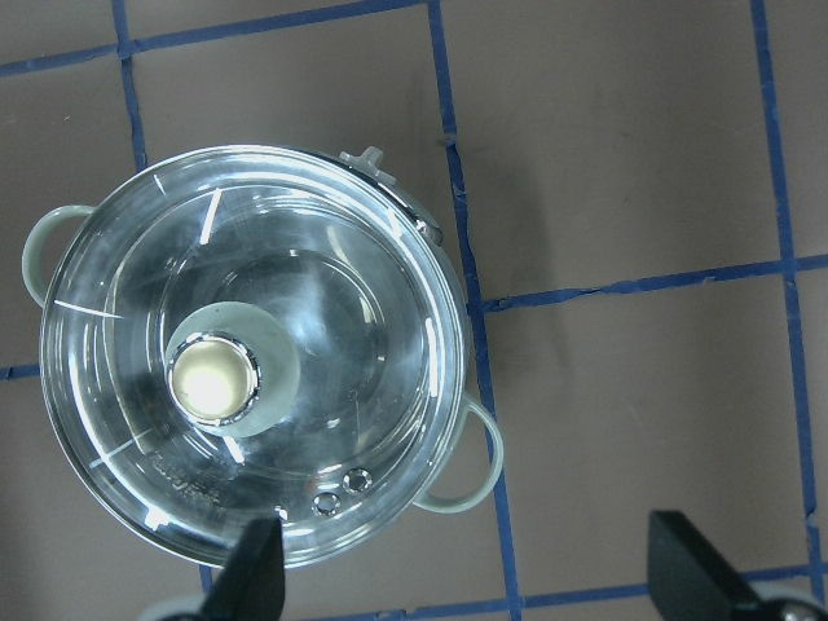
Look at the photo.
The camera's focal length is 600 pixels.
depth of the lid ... 28 centimetres
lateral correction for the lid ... Left: 9 centimetres
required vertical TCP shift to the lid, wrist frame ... Up: 3 centimetres
